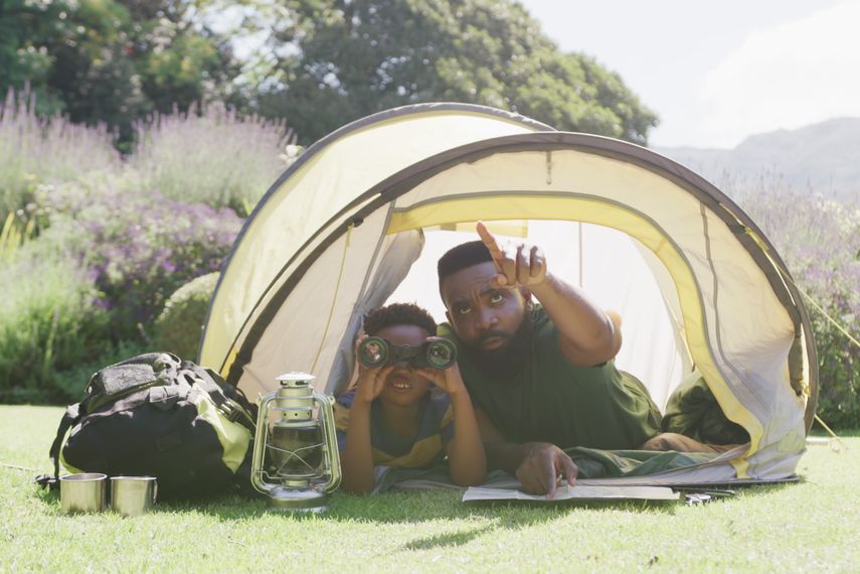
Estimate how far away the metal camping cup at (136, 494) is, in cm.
298.4
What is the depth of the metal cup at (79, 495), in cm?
298.6
